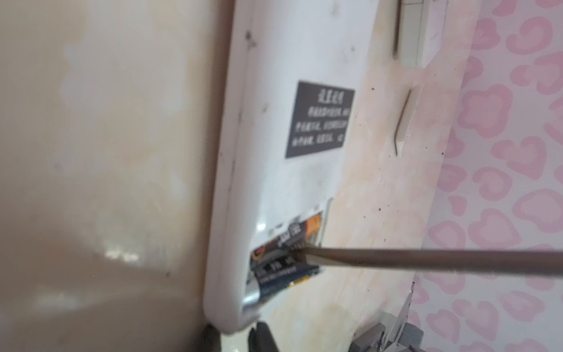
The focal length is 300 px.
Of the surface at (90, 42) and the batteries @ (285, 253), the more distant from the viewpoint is the batteries @ (285, 253).
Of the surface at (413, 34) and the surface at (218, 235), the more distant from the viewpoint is the surface at (413, 34).
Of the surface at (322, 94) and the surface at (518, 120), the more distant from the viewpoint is the surface at (518, 120).
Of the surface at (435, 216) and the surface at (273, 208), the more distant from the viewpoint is the surface at (435, 216).
